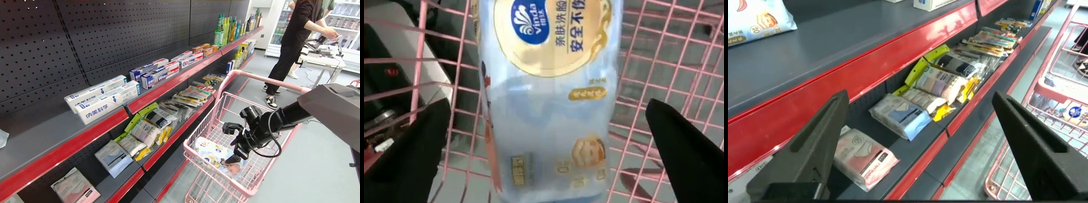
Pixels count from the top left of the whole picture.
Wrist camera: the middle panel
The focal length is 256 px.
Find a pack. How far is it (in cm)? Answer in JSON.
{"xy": [547, 94], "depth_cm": 14.3}
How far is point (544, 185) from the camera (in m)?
0.16
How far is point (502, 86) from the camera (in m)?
0.14
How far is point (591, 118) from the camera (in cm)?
14.8
